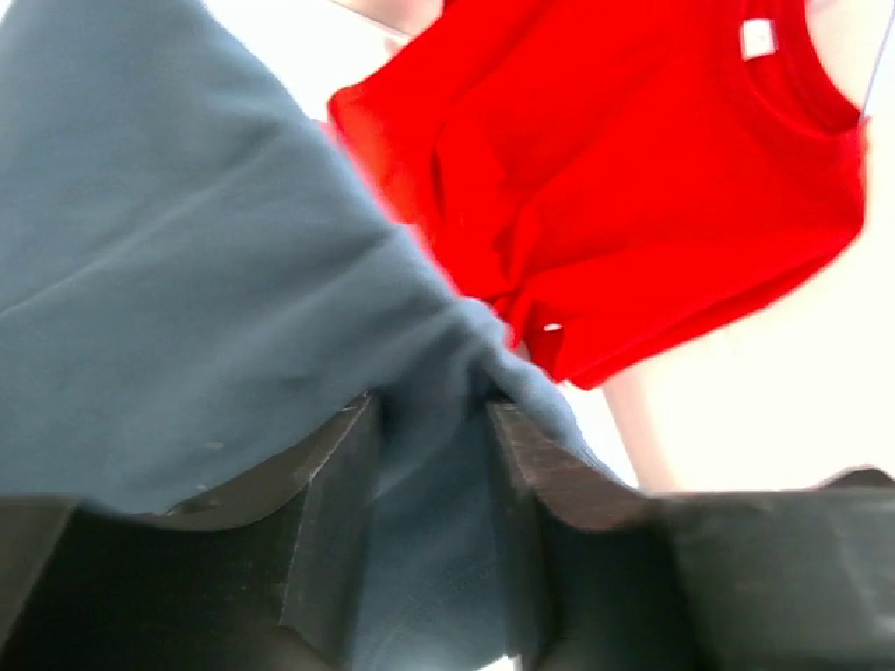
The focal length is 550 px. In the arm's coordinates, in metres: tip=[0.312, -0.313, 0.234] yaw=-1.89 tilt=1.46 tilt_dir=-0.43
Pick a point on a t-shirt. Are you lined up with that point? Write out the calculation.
T-shirt: at (625, 174)
Where the gripper would land if lowered vertically: (429, 402)
Error right in the picture ≈ 0.286 m
Error up in the picture ≈ 0.340 m
Picture right, in the arm's axes = (cos(yaw), sin(yaw)) = (cos(-1.89), sin(-1.89)) = (-0.314, -0.949)
Picture up, in the arm's axes = (-sin(yaw), cos(yaw)) = (0.949, -0.314)
Move = error right * picture right + error up * picture up = 0.286 * (-0.314, -0.949) + 0.340 * (0.949, -0.314) = (0.233, -0.378) m
Goal = tip + move = (0.312, -0.313) + (0.233, -0.378) = (0.545, -0.691) m
Distance to move = sqrt(0.233^2 + (-0.378)^2) = 0.444 m
Lined up (within 0.02 m)? 0.444 >= 0.02, so no
